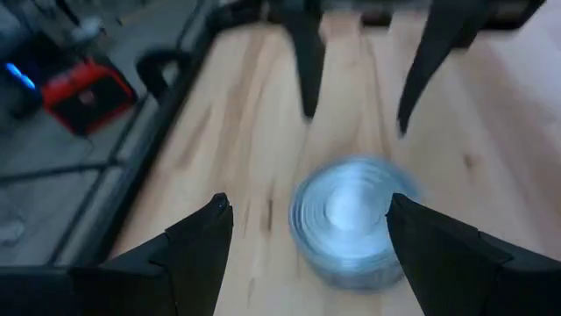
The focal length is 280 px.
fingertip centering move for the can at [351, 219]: 3.2 centimeters right, 3.9 centimeters down
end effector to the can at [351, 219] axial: 5.8 centimeters
